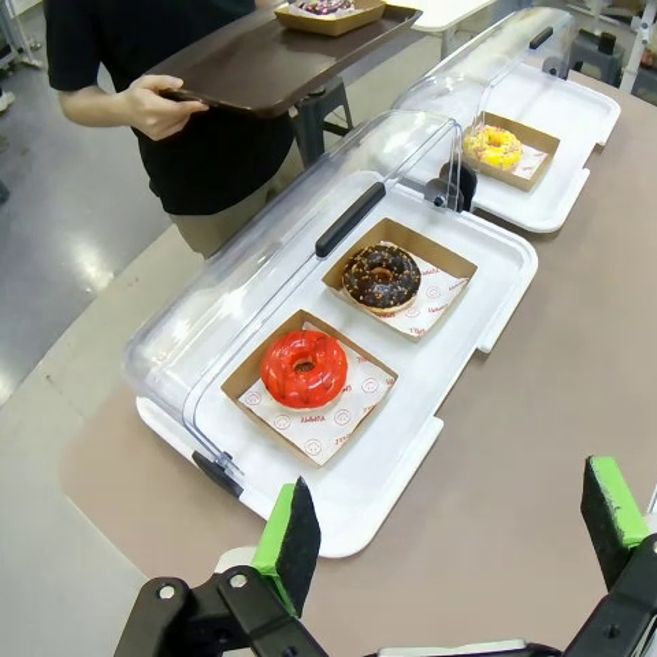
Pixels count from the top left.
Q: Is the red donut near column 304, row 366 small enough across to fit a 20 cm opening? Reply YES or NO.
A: YES.
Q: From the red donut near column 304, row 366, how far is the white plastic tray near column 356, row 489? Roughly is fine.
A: 14 cm.
